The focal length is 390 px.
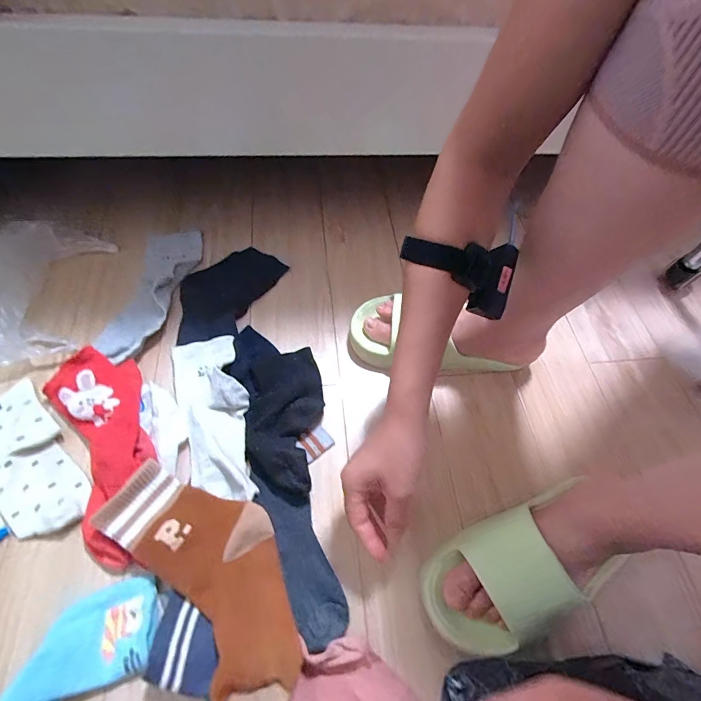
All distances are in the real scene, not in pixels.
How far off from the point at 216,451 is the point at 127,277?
0.332 metres

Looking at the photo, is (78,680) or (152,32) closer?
(78,680)

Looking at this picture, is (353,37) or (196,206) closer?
(353,37)

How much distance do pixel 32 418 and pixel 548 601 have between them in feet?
1.972

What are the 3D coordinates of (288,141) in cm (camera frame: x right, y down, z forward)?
(-8.0, -27.0, 49.8)

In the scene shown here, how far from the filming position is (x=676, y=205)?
25.5 centimetres

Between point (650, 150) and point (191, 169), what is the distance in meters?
0.529

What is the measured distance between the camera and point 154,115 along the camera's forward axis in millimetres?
464

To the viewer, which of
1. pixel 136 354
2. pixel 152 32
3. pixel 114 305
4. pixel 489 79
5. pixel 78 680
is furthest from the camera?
pixel 114 305

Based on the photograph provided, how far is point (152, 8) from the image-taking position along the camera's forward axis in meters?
0.416

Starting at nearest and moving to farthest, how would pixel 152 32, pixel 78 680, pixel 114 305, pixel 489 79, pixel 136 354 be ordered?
1. pixel 489 79
2. pixel 78 680
3. pixel 152 32
4. pixel 136 354
5. pixel 114 305

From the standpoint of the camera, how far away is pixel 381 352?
528 mm

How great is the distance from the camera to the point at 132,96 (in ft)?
1.455

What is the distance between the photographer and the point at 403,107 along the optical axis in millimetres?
493

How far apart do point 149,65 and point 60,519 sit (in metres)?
0.494

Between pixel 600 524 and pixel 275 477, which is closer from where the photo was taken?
pixel 600 524

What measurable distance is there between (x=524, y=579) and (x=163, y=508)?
1.234ft

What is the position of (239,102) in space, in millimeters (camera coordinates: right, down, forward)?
(-130, -289, 450)

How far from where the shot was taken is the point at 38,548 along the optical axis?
405mm

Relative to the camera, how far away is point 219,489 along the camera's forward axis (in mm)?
432

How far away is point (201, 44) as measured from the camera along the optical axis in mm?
409

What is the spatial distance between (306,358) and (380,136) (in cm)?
31.4

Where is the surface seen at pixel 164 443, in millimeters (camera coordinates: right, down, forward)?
(-220, 110, 456)
